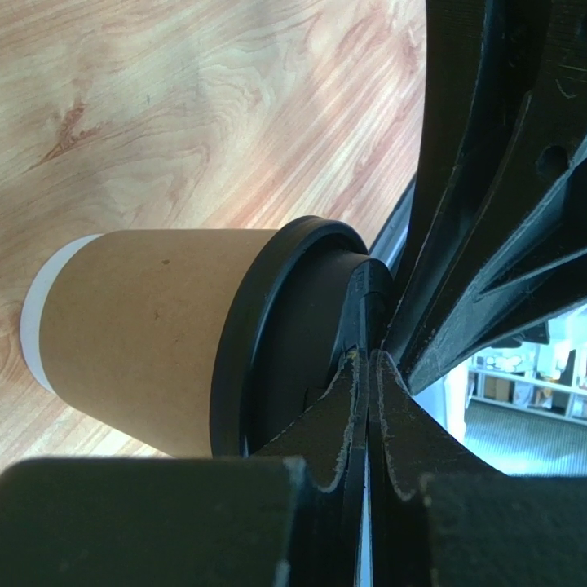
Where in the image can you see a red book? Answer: This image doesn't seem to have a red book in it.
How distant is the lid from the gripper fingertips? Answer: roughly 3.5 cm
